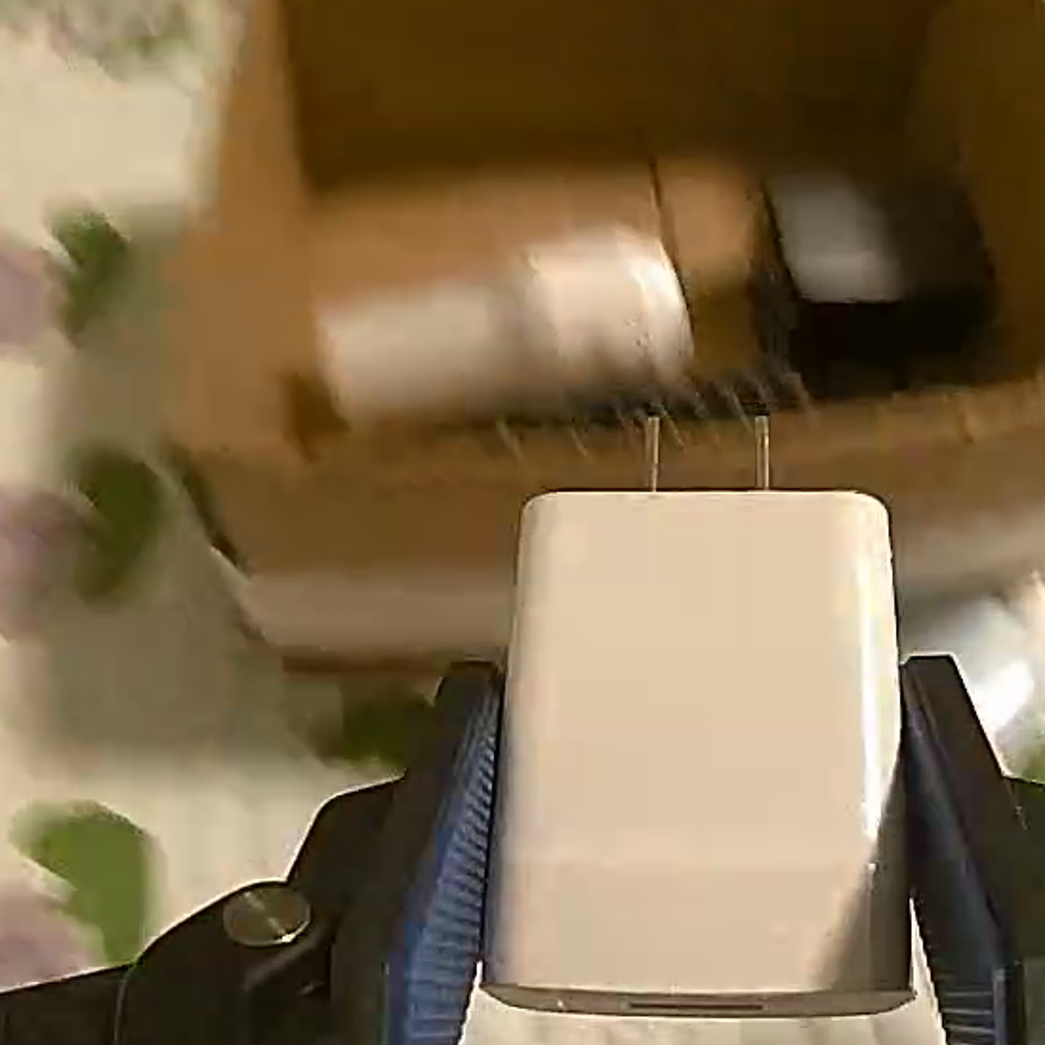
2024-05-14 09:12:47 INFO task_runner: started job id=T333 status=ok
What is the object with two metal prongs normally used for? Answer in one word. Charging
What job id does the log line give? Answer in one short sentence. The job id is T333.
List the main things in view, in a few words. Gripper, white plug charger, brown box with items, floral cloth
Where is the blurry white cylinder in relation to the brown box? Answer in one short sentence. The white cylinder is in the brown box.
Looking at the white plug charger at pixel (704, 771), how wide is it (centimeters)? 3.7
